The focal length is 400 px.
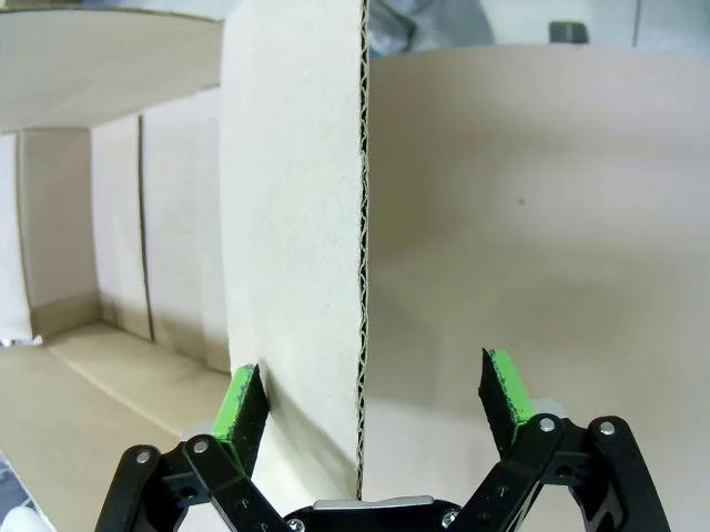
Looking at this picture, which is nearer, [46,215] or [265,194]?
[265,194]

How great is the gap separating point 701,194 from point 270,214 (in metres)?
0.23

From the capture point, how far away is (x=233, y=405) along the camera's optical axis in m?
0.12

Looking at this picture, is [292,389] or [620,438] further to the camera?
[292,389]

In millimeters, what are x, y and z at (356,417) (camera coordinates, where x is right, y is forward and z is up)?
(0, 113, -41)

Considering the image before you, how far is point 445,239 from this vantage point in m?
0.25

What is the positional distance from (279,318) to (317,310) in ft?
0.07

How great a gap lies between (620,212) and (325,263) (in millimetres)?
181

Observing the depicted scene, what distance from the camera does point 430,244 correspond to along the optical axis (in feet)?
0.83

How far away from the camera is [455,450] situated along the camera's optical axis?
26.6cm

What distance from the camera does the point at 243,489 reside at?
8.0 cm

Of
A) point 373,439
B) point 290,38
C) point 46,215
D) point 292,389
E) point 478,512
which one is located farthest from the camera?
point 46,215

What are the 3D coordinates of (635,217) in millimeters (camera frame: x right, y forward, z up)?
(159, 190, 32)

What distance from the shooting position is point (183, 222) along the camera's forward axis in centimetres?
35.0

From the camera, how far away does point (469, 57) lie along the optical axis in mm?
219

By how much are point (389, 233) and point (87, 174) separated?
42.2 centimetres

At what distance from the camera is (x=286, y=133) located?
0.12 meters

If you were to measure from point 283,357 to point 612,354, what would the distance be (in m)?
0.20

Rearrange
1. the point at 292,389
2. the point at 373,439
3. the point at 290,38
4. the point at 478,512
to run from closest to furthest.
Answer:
the point at 478,512 < the point at 290,38 < the point at 292,389 < the point at 373,439

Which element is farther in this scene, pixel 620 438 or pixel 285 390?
pixel 285 390

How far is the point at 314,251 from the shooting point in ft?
0.37

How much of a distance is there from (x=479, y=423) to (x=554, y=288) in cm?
10.5

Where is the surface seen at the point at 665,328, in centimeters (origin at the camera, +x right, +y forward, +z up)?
(18.3, 18.9, -3.2)
